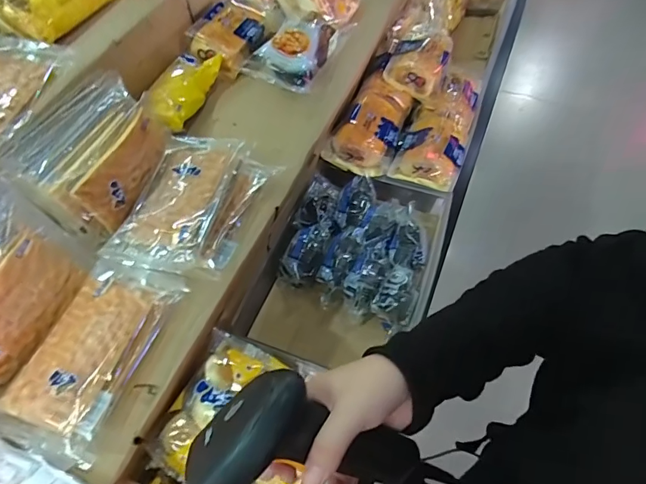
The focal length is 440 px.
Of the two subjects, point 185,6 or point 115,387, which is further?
point 185,6

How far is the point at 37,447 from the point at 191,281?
0.174 metres

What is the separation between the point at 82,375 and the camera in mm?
362

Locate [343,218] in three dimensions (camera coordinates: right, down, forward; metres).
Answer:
(0.030, -0.034, 0.630)

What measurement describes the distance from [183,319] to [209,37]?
38.7cm

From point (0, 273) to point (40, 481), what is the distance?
0.168 metres

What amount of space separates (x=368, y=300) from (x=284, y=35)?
0.362 meters

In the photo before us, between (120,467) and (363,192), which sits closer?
(120,467)

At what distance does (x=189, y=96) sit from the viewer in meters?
0.564

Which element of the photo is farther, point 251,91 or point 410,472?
point 251,91

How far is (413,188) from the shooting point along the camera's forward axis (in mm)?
644

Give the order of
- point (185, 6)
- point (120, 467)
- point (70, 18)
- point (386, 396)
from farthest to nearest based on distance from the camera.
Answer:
point (185, 6)
point (70, 18)
point (120, 467)
point (386, 396)

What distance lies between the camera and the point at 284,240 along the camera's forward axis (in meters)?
0.613

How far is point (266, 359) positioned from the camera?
0.442 metres

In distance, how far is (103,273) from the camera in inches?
17.05

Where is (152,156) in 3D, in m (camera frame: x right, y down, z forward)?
(-0.190, -0.096, 0.494)

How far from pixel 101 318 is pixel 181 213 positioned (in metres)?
0.118

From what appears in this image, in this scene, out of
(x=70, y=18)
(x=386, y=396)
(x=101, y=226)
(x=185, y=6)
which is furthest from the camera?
(x=185, y=6)

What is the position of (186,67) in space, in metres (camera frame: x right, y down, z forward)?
(-0.175, -0.224, 0.567)

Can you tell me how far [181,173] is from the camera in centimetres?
47.0

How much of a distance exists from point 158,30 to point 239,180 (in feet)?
0.805

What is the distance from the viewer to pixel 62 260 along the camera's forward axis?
413mm

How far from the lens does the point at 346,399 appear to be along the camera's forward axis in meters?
0.292
